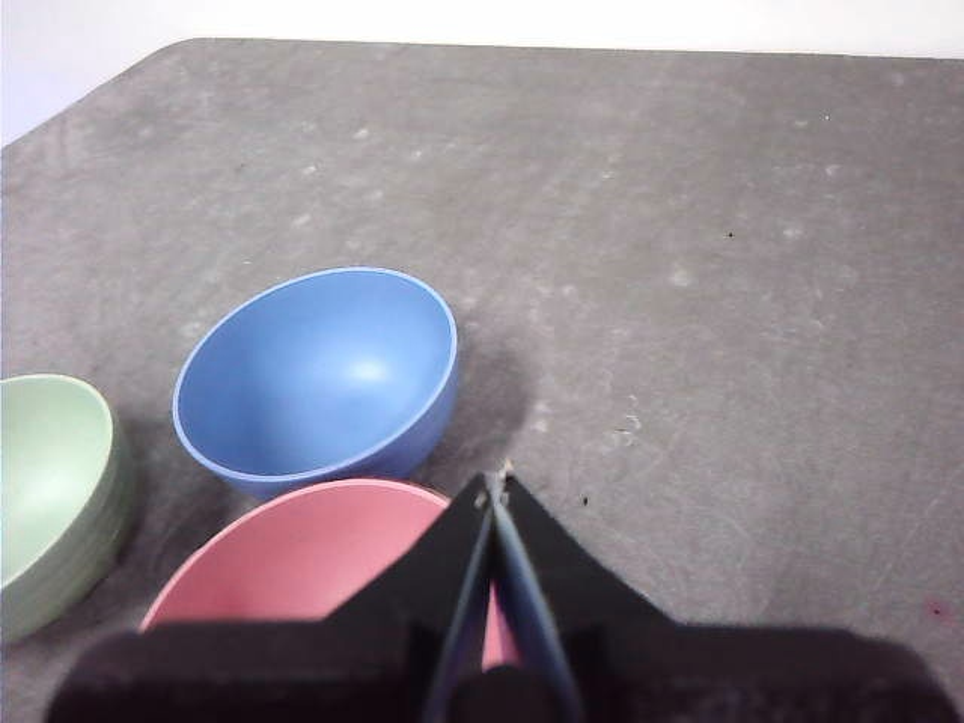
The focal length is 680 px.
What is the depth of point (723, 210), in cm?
51.2
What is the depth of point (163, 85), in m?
0.86
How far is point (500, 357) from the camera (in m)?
0.44
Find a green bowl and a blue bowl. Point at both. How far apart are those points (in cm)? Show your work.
Green bowl: pixel (68, 481), depth ≈ 40.3 cm
Blue bowl: pixel (326, 377), depth ≈ 42.3 cm
Offset in the image plane ≈ 15.9 cm
Depth offset = 42.3 - 40.3 = 2.0 cm
Total distance = sqrt(offset in the image plane^2 + depth offset^2) = sqrt(15.9^2 + 2.0^2) = 16.0 cm
